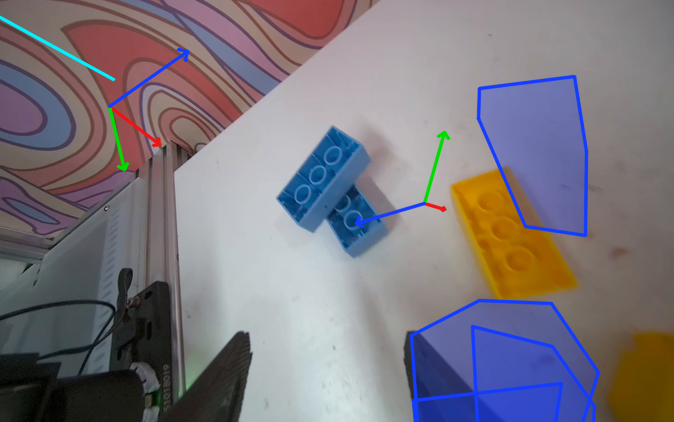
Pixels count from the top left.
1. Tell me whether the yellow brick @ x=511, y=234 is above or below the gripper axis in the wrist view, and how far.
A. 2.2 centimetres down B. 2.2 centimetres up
B. 2.2 centimetres up
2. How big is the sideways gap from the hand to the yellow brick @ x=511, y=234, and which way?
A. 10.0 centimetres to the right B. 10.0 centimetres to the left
A. 10.0 centimetres to the right
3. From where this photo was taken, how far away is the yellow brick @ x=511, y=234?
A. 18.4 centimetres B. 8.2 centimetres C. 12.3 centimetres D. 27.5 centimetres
C. 12.3 centimetres
